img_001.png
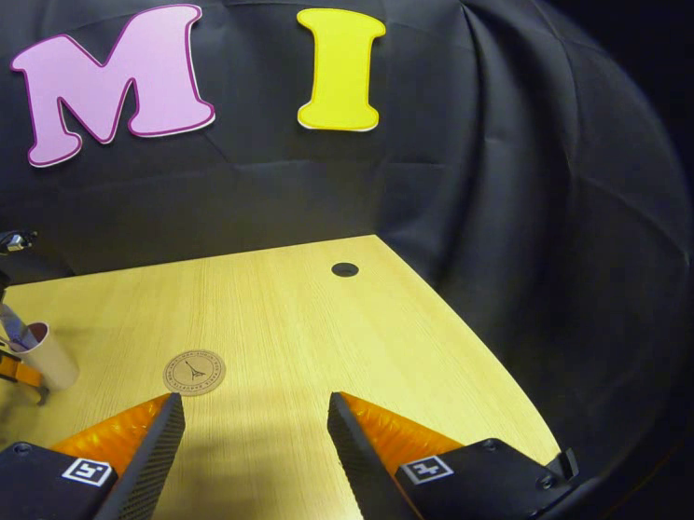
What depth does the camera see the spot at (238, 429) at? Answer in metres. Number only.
0.262
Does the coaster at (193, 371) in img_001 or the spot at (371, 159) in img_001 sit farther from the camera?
spot at (371, 159) in img_001
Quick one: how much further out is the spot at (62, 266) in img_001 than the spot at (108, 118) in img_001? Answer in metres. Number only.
0.128
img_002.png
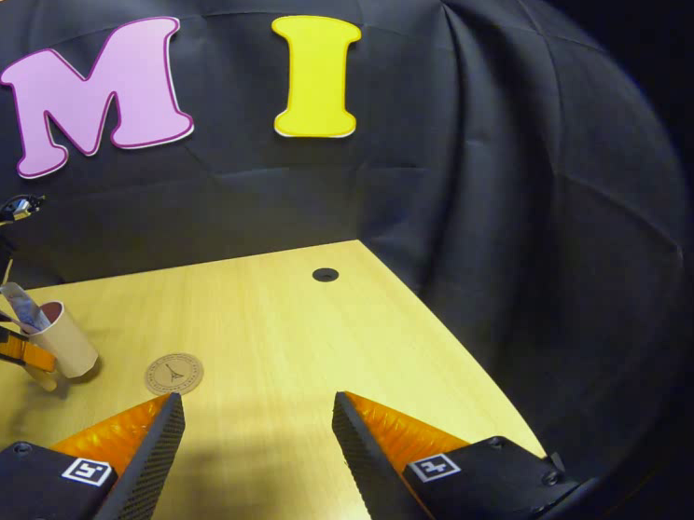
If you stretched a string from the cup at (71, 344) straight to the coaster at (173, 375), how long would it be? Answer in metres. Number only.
0.150
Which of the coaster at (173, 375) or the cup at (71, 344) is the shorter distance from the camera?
cup
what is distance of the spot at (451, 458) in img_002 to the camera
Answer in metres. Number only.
0.074
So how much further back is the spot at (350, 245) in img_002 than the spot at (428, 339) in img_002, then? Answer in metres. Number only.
0.283
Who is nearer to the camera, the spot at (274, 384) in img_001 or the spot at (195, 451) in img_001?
spot at (195, 451) in img_001
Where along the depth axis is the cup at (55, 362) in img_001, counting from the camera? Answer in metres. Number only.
0.228
